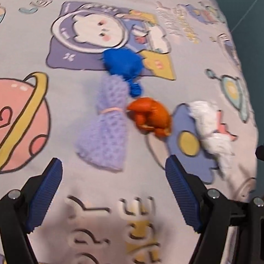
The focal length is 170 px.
the orange wad located at (151,118) - width: 49 millimeters
depth to the orange wad located at (151,118): 234 millimeters
the orange wad located at (151,118) len: 70 millimeters
3D distance between the orange wad located at (151,118) and the bed sheet located at (2,60): 270 millimeters
estimated depth of the bed sheet located at (2,60): 246 millimeters
